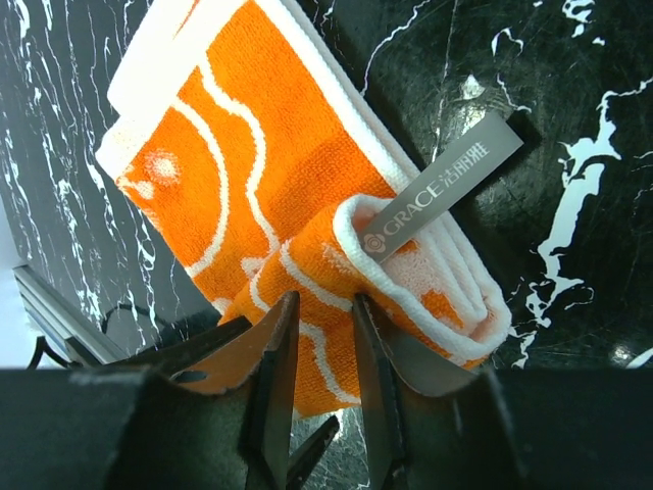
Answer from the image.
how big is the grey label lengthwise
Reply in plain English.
In real life, the grey label is about 5.4 centimetres long.
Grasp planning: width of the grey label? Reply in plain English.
Measured across, the grey label comes to 1.3 centimetres.
